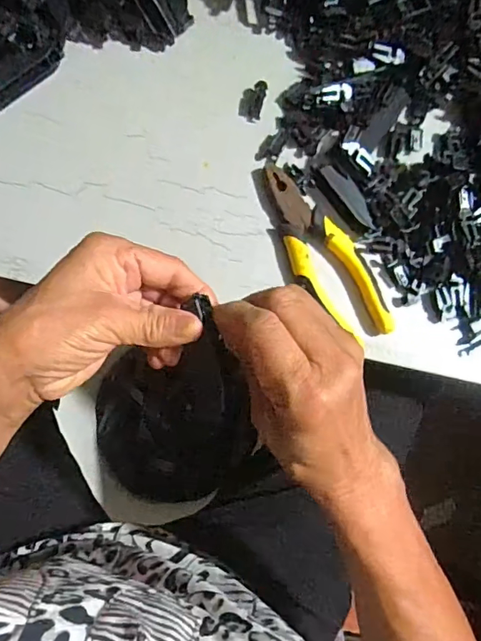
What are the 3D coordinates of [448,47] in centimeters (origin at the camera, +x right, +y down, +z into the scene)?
(16.8, -22.2, 39.6)

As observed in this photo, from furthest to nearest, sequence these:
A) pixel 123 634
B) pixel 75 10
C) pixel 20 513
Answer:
pixel 20 513, pixel 75 10, pixel 123 634

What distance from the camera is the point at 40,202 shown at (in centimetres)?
37.9

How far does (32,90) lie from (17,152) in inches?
2.05

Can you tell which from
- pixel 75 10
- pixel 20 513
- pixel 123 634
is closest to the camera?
pixel 123 634

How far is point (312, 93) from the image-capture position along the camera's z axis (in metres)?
0.40

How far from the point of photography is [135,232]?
379mm

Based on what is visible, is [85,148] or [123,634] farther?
[85,148]

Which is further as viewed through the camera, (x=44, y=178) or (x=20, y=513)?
(x=20, y=513)

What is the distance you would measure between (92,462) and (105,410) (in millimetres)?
113

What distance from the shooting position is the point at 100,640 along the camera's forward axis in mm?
195

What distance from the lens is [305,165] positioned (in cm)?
39.4

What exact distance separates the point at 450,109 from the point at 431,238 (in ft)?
0.40

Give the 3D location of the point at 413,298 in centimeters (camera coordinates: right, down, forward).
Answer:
(13.6, -1.7, 38.4)

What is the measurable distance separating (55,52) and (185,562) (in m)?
0.41

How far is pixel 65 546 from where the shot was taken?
0.40m

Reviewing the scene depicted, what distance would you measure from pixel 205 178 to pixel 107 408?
0.56 meters

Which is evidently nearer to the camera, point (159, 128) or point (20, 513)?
point (159, 128)

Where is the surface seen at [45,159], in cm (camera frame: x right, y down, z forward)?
(-15.3, -12.6, 38.3)

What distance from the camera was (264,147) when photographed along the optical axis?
398mm

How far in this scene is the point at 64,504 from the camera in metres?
0.48

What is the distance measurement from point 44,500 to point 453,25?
54.9 cm

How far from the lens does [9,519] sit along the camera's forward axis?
44.4cm
